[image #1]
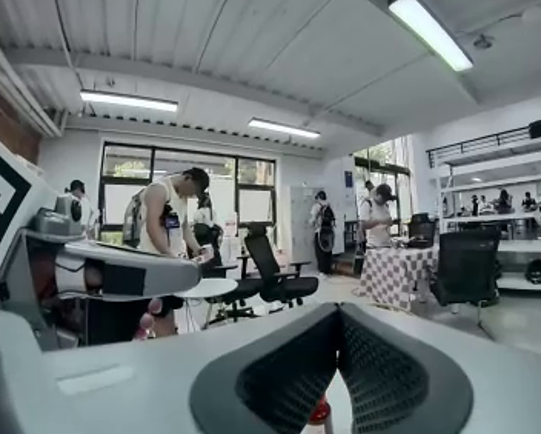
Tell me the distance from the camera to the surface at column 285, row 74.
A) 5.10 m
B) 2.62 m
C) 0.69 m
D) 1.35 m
B

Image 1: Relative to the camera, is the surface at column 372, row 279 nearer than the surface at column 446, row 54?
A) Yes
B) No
B

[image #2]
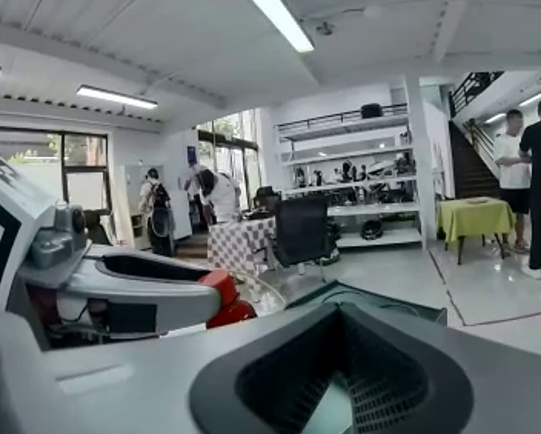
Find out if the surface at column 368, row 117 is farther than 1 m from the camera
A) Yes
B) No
A

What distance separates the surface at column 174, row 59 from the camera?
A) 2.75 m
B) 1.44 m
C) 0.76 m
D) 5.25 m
A

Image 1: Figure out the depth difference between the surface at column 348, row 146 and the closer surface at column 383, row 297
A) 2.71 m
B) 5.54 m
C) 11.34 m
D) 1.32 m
A

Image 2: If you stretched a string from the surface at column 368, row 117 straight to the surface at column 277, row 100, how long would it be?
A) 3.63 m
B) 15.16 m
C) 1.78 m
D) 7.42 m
C

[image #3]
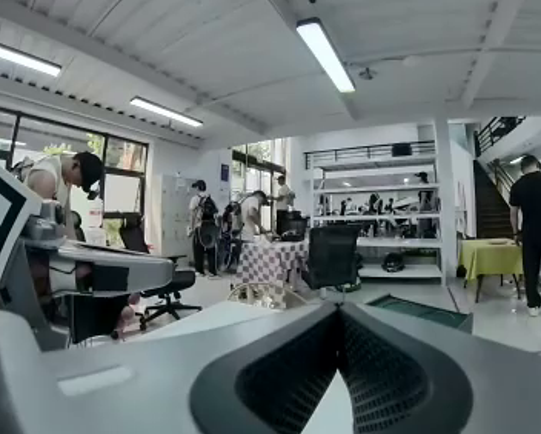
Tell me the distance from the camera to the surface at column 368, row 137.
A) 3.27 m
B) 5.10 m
B

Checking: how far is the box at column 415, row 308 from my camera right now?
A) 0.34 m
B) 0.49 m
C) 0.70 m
B

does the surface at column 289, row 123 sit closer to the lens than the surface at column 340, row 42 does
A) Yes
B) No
B

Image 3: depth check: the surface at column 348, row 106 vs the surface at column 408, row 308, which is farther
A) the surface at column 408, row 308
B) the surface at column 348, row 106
B

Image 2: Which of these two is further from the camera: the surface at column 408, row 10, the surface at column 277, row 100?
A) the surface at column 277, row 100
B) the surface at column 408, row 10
A

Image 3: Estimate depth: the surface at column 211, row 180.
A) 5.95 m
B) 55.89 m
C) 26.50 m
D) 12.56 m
A

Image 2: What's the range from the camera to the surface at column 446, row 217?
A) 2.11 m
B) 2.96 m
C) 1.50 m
A

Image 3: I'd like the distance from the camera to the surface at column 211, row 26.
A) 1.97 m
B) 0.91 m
A

